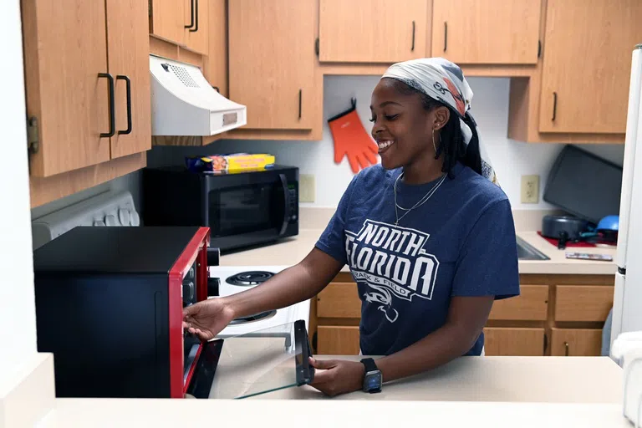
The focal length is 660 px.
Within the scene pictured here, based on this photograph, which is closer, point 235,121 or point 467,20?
point 235,121

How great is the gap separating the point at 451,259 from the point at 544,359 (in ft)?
0.96

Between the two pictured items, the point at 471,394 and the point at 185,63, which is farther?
the point at 185,63

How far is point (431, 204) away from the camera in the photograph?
57.5 inches

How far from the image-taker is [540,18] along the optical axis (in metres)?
2.70

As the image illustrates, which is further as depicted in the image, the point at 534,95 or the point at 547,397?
the point at 534,95

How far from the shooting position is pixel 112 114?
1.21 metres

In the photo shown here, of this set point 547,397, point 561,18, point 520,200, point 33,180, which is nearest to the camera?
point 33,180

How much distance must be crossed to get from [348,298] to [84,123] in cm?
168

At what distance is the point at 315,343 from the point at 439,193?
1347 millimetres

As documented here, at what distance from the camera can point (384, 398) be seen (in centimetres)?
121

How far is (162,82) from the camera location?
171 centimetres

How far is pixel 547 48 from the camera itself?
270cm

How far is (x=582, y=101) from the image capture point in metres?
2.72

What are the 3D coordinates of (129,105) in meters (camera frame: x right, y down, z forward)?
(-0.38, -0.21, 1.30)

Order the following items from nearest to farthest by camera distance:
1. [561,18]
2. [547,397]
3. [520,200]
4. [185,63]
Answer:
[547,397], [185,63], [561,18], [520,200]

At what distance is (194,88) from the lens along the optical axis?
2000 millimetres

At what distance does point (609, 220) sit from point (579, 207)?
0.59ft

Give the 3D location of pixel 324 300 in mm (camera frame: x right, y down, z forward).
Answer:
(15, 346, 2623)

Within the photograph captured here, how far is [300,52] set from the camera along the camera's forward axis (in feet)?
8.98

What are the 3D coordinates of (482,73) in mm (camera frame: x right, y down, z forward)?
(678, -590, 2752)

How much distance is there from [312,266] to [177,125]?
52 centimetres

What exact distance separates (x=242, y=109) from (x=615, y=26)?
1.57 m
